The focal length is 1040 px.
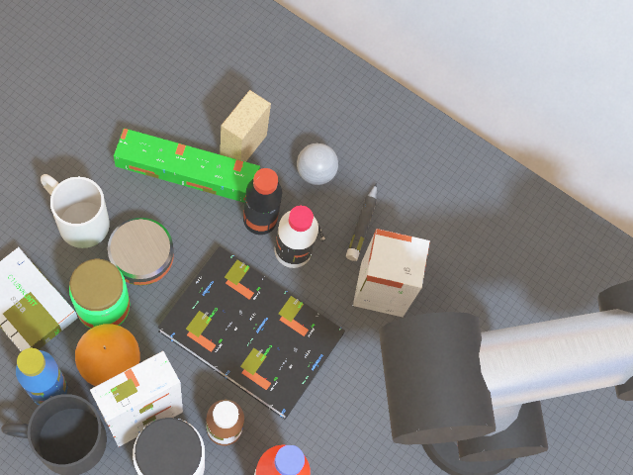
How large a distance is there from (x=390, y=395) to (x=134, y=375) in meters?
0.299

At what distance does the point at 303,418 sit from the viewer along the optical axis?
51.95 inches

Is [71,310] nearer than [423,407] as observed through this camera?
No

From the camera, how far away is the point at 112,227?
1382mm

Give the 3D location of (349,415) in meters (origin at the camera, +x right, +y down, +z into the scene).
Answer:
(0.042, 0.226, 1.327)

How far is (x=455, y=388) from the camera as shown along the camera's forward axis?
981mm

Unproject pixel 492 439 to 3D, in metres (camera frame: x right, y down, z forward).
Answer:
(0.193, 0.223, 1.155)

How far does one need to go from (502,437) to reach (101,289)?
0.500 metres

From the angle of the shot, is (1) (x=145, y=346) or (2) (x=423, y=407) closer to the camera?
(2) (x=423, y=407)

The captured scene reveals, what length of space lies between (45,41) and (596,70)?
0.758 meters

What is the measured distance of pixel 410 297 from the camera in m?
1.300

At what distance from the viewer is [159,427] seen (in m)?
1.180

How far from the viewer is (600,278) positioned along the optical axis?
4.687 ft

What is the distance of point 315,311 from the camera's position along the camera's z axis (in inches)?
53.08

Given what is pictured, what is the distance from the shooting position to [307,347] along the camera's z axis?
52.37 inches

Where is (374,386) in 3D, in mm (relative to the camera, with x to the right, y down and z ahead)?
(74, 192, 1343)

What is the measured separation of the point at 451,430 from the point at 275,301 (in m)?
0.411

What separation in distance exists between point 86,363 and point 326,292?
33.0cm

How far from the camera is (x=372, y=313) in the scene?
1378mm

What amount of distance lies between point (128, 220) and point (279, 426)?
331 millimetres
